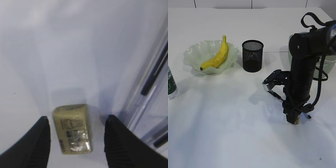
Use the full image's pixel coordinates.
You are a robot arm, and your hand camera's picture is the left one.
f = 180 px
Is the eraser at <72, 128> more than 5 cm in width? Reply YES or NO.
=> NO.
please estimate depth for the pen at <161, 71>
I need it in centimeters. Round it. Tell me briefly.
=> The pen at <161, 71> sits 11 cm from the camera.
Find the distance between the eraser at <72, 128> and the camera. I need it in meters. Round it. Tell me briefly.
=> Measured from the camera, the eraser at <72, 128> is 0.12 m away.
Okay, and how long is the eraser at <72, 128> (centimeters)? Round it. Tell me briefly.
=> Judging from the image, the eraser at <72, 128> is about 3 cm long.
